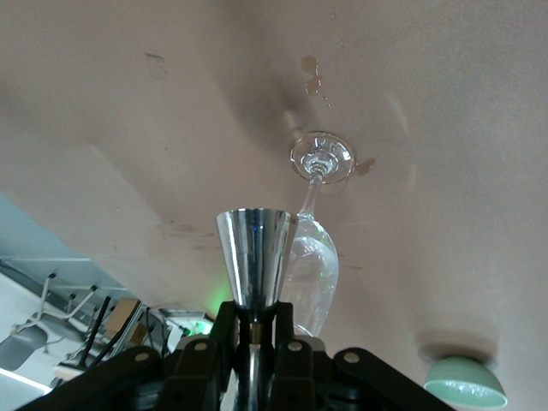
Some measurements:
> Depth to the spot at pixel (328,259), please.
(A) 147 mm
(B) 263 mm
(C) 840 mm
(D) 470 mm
B
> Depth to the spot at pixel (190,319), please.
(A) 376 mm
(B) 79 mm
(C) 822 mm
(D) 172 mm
C
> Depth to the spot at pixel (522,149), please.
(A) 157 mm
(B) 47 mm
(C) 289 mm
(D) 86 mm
C
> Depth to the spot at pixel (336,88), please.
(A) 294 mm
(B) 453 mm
A
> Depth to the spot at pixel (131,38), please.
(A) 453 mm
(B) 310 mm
B
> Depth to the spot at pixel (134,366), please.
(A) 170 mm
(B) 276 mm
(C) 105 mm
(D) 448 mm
C
